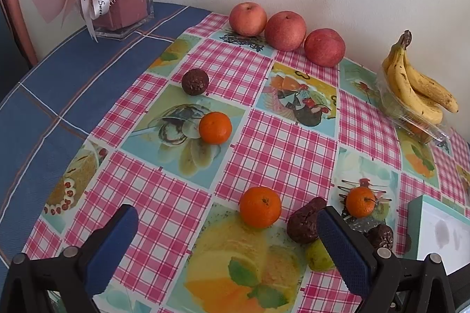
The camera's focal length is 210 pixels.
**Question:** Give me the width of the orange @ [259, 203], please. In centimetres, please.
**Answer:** 3.7

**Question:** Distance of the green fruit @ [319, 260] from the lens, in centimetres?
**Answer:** 15.5

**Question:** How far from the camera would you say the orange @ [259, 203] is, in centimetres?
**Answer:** 17.8

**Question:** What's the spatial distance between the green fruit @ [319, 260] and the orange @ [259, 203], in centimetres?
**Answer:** 7.7

